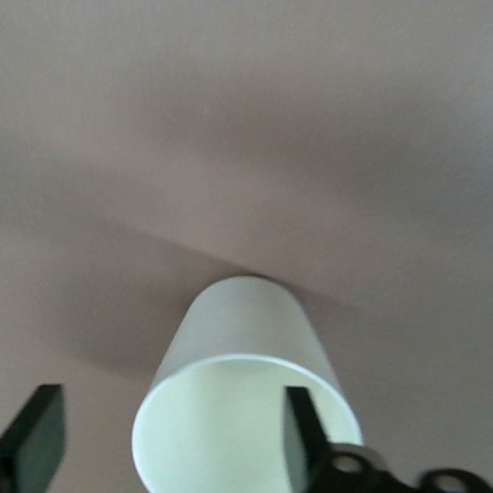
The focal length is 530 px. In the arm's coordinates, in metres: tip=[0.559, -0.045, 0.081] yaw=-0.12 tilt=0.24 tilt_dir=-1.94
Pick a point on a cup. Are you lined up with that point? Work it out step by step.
Cup: at (215, 440)
Spot straight below the gripper: (193, 303)
Offset right in the picture ≈ 0.011 m
Offset up in the picture ≈ -0.041 m
Picture right, in the arm's axes = (cos(yaw), sin(yaw)) = (cos(-0.12), sin(-0.12)) = (0.993, -0.120)
Picture up, in the arm's axes = (-sin(yaw), cos(yaw)) = (0.120, 0.993)
Move = offset right * picture right + offset up * picture up = 0.011 * (0.993, -0.120) + (-0.041) * (0.120, 0.993) = (0.006, -0.042) m
Goal = tip + move = (0.559, -0.045) + (0.006, -0.042) = (0.565, -0.087) m
Distance to move = sqrt(0.006^2 + (-0.042)^2) = 0.042 m
Lined up (within 0.02 m)? 0.042 >= 0.02, so no
